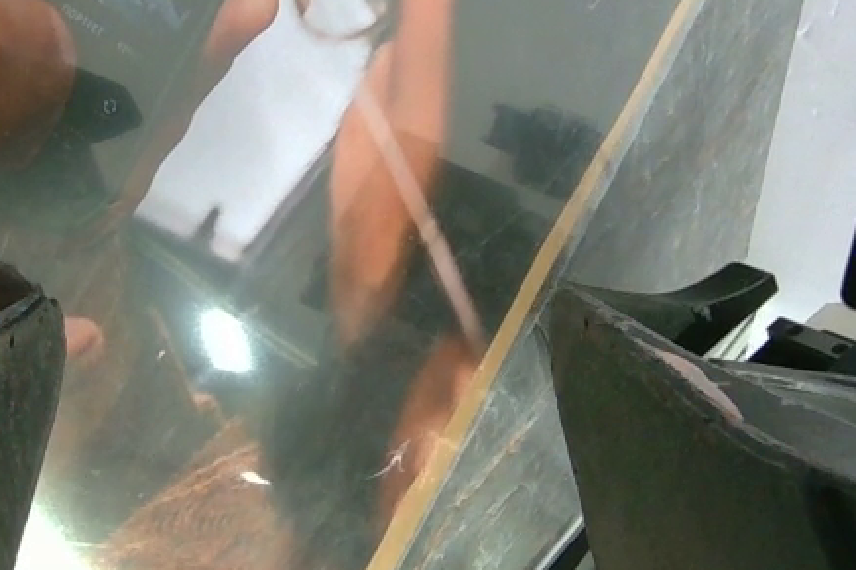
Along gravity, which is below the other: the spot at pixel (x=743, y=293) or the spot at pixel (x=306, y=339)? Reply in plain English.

The one that's lower is the spot at pixel (x=306, y=339).

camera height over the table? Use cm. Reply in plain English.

The lens's height over the table is 12.1 centimetres.

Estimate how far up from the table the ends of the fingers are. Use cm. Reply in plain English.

To bring its tips level with the table, the hand must descend 3.3 centimetres.

